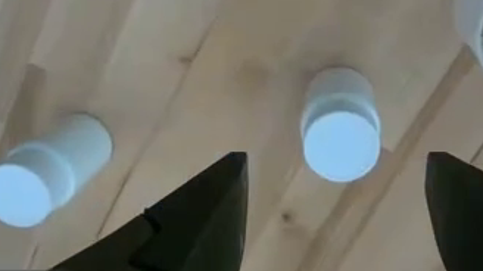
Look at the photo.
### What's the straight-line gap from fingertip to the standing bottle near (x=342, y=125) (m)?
0.11m

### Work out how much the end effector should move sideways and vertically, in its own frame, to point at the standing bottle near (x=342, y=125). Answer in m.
0.01m to the right, 0.03m down

